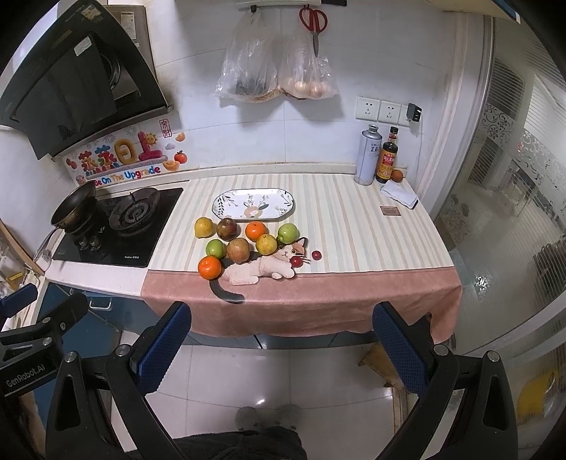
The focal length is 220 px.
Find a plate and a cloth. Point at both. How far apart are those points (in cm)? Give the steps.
Plate: at (242, 203), depth ≈ 75.9 cm
Cloth: at (393, 190), depth ≈ 77.5 cm
Difference in the image plane ≈ 58.7 cm
Depth difference = 77.5 - 75.9 = 1.6 cm
Total distance = √(difference in the image plane² + depth difference²) = √(58.7² + 1.6²) = 58.7 cm
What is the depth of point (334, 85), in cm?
53.4
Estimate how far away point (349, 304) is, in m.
0.538
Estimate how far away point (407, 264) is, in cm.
57.7
